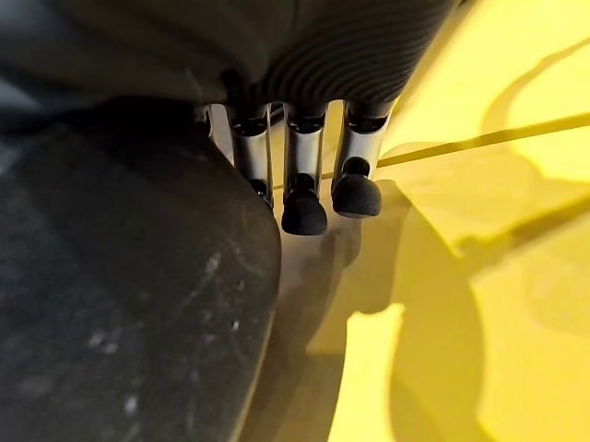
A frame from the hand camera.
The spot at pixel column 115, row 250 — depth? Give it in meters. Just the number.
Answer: 0.049
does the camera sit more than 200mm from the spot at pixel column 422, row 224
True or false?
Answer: False.
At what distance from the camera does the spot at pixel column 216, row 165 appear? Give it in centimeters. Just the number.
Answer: 6.8
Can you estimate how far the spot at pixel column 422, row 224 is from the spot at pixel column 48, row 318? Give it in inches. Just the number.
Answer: 5.5
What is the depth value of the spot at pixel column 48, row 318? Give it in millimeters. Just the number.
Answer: 41
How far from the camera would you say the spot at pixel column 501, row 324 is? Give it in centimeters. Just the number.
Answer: 9.6
